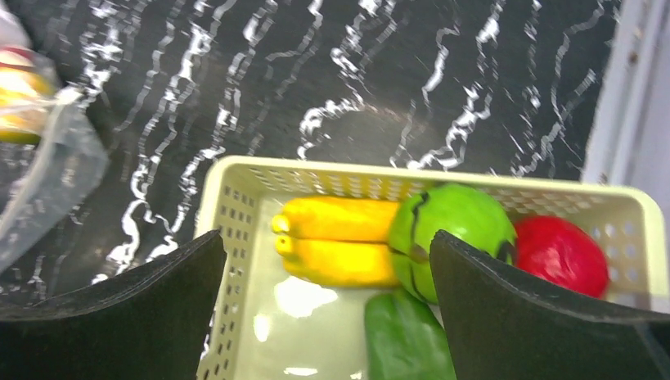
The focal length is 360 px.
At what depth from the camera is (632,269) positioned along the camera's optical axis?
0.223 meters

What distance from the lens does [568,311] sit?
0.219 feet

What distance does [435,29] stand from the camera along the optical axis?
354 mm

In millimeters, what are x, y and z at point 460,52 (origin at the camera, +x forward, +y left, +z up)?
(346, -122, 134)

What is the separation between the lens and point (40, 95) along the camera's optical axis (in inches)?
12.42

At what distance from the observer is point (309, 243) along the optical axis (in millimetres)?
248

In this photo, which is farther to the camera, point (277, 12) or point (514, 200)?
point (277, 12)

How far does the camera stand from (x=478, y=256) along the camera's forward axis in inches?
4.40

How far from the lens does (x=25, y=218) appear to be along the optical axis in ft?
0.937

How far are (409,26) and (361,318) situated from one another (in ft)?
0.932

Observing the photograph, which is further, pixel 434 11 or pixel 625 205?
pixel 434 11

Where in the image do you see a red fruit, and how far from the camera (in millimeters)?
(560, 253), 225 millimeters

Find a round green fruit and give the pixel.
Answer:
(451,228)

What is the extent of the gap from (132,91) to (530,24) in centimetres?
41.0

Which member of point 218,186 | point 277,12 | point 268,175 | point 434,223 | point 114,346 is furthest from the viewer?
point 277,12

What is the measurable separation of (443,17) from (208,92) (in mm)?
251

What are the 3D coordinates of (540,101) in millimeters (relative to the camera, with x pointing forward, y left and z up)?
(327, -189, 81)

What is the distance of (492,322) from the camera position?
0.092 m

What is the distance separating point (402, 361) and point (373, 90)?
23.9 cm
